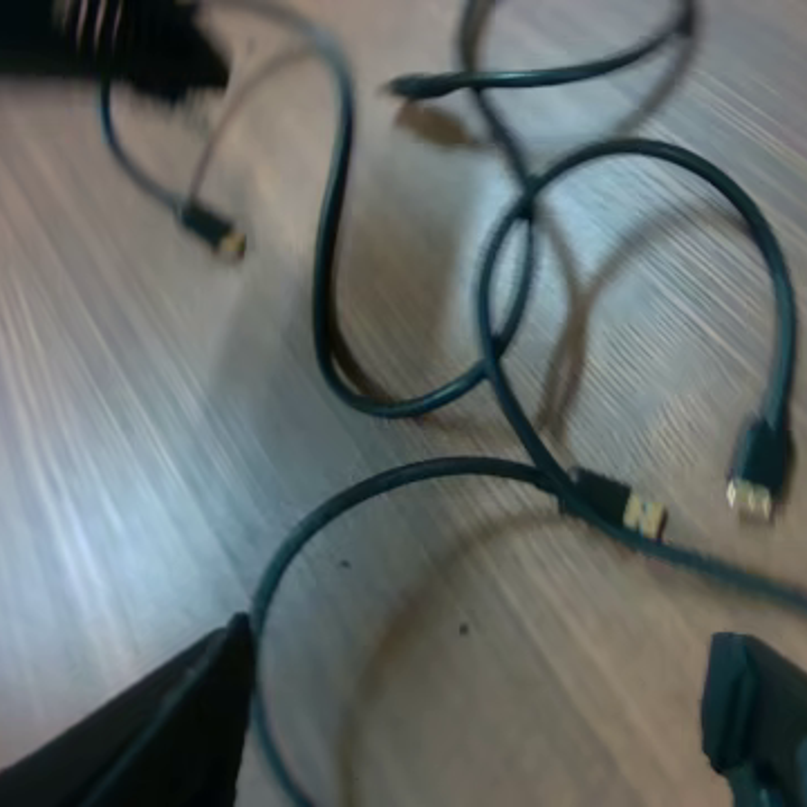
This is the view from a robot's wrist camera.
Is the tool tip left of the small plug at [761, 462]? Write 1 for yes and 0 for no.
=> 1
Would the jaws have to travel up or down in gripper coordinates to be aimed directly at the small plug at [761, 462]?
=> You'd move down.
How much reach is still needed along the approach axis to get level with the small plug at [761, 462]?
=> 12.0 cm from the fingertips.
